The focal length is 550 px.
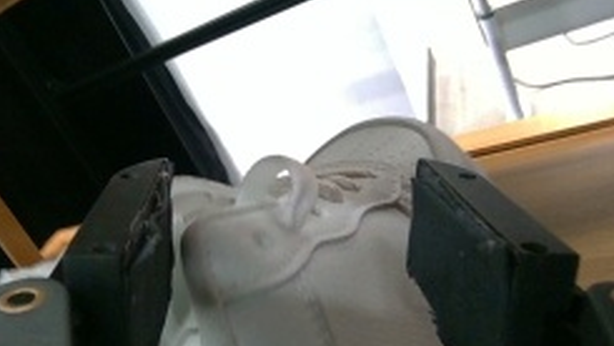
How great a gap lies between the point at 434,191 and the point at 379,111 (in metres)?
1.814

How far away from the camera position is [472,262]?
8.4 centimetres

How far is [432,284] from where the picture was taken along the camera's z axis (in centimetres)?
9.7

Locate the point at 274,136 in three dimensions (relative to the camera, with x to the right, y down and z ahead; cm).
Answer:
(-12.2, -13.1, 197.4)

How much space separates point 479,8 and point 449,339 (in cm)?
170.8

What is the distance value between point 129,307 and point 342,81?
5.896 ft

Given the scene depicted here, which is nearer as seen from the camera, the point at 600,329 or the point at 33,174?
the point at 600,329

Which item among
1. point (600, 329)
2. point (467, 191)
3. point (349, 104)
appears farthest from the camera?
point (349, 104)

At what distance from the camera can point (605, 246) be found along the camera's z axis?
0.702 feet

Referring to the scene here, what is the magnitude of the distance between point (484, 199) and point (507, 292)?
2.0 cm

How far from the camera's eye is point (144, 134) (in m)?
1.529

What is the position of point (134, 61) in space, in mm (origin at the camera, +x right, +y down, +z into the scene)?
(-443, -286, 1352)

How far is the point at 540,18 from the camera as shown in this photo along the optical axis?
1665 millimetres

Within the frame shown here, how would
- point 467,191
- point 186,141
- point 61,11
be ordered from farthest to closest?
point 186,141
point 61,11
point 467,191

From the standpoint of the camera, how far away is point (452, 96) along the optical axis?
7.167 feet

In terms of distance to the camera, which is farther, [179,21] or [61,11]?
[179,21]

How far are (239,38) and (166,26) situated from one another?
26.7cm

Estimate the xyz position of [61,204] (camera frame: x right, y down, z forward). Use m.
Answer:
(-0.678, 0.087, 1.439)

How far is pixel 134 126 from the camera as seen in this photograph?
151.8 centimetres

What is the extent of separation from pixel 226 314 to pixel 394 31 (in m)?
1.881

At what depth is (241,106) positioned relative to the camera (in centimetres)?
192.1

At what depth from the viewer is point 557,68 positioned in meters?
2.009
